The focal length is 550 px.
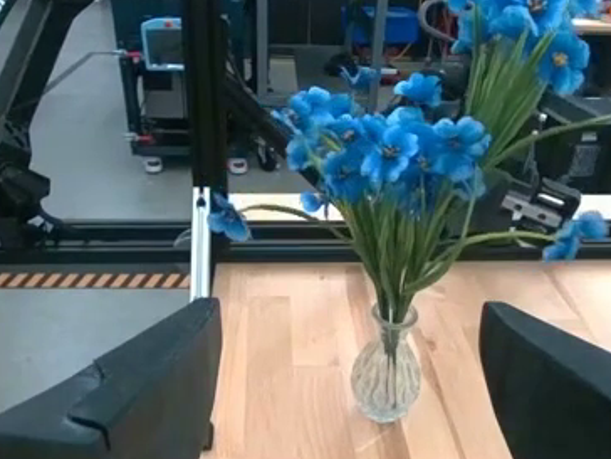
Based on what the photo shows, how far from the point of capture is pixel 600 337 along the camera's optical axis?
0.59 metres

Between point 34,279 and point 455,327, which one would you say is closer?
point 455,327

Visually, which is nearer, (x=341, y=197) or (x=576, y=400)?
(x=576, y=400)

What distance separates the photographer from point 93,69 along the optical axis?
4.32 metres

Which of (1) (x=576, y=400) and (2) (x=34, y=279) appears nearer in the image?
(1) (x=576, y=400)

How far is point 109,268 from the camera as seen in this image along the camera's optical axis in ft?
2.22

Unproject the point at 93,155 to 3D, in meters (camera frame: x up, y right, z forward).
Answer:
(0.397, -1.142, 2.900)

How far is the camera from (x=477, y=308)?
0.62 meters

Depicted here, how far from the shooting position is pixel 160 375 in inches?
2.78

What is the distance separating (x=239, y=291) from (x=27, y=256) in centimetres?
26.9

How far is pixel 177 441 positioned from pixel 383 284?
0.33m

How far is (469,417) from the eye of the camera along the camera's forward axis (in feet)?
1.61

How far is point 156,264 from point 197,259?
3.72 inches

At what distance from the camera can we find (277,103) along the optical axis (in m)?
2.78

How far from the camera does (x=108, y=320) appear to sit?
5.954ft

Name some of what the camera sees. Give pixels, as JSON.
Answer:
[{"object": "clear glass vase", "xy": [386, 377]}]

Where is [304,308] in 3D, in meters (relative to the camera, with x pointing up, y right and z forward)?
(-0.089, -0.001, 0.616)

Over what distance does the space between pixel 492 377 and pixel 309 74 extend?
3217 mm
